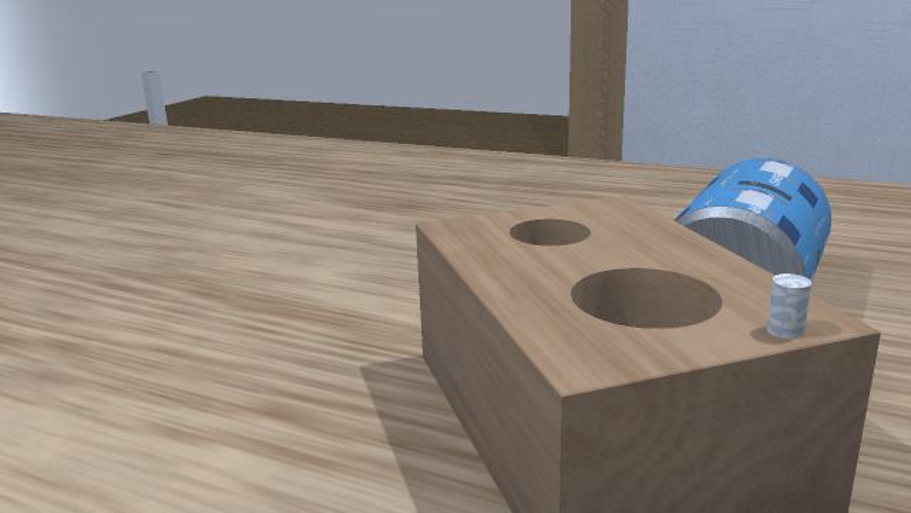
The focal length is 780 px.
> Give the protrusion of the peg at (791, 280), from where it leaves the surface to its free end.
approx. 1.8 cm
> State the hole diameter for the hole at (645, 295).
approx. 5.3 cm
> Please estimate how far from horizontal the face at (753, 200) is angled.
approx. 11°
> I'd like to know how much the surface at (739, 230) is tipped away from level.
approx. 90°
